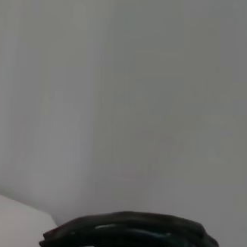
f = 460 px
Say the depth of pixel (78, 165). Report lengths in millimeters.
609 millimeters

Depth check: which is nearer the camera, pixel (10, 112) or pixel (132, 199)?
pixel (132, 199)

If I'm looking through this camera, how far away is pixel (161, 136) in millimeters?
526 millimeters

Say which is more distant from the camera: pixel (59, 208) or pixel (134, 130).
pixel (59, 208)

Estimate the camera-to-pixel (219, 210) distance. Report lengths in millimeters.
495 millimeters

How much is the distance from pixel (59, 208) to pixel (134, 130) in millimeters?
171 millimeters

